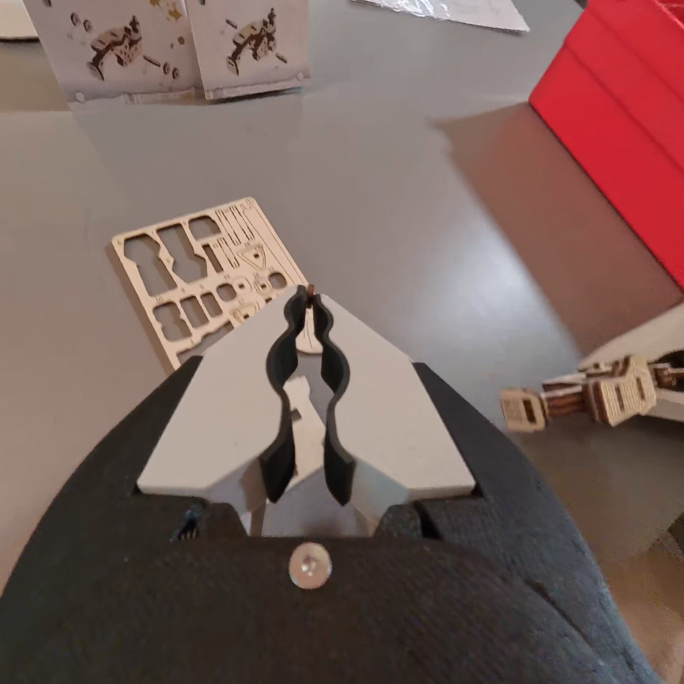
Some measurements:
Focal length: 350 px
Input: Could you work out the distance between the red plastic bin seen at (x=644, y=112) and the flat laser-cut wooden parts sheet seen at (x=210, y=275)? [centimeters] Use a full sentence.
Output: Between the red plastic bin seen at (x=644, y=112) and the flat laser-cut wooden parts sheet seen at (x=210, y=275), the distance is 35.2 centimeters.
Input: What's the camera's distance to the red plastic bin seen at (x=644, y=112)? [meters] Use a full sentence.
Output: The distance between the lens and the red plastic bin seen at (x=644, y=112) is 0.285 meters.
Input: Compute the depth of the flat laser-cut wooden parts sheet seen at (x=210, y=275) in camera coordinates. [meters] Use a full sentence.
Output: The z-distance from the camera to the flat laser-cut wooden parts sheet seen at (x=210, y=275) is 0.198 meters.
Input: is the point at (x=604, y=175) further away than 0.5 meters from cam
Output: no
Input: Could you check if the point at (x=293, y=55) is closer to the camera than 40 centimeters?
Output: yes
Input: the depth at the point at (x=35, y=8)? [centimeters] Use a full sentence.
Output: Looking through the camera, the point at (x=35, y=8) is about 17.5 centimeters away.
